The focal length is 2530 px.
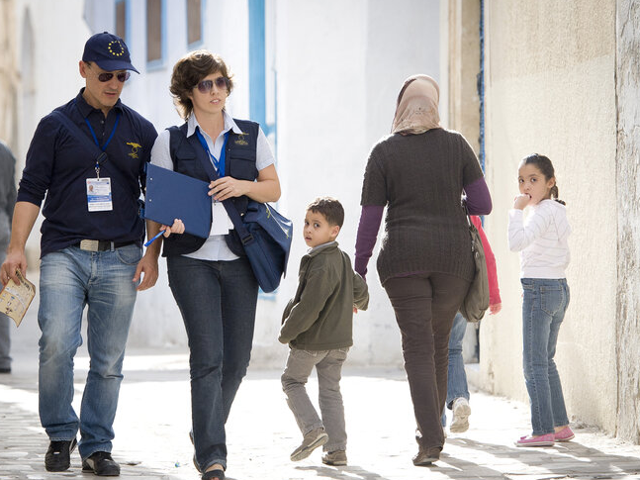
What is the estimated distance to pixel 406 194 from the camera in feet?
37.5

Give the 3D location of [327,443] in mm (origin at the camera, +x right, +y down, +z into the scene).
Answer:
(37, 952, 11825)

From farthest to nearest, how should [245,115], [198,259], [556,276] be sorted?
[245,115]
[556,276]
[198,259]

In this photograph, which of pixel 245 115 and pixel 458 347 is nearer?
pixel 458 347

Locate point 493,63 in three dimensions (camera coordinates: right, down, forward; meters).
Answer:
(1.20, -1.22, 17.55)

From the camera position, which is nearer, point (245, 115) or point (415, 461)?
point (415, 461)

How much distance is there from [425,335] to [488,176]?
21.1 ft

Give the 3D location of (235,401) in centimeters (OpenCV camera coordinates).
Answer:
(-56, 108, 1696)

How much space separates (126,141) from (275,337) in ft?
39.0

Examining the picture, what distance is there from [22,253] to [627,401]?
133 inches

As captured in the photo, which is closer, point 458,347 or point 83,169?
point 83,169

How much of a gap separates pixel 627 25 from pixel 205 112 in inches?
110

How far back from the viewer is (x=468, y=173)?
11.5m

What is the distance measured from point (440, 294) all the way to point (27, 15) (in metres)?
52.7

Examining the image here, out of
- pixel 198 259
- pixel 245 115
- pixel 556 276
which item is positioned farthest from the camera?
pixel 245 115

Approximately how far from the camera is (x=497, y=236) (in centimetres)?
1750

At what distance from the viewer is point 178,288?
10.7m

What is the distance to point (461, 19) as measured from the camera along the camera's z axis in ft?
63.5

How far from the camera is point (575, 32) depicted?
565 inches

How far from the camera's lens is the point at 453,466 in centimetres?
1157

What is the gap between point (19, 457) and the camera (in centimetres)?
1215

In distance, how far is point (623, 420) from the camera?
12.9m

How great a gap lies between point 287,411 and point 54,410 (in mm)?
5113
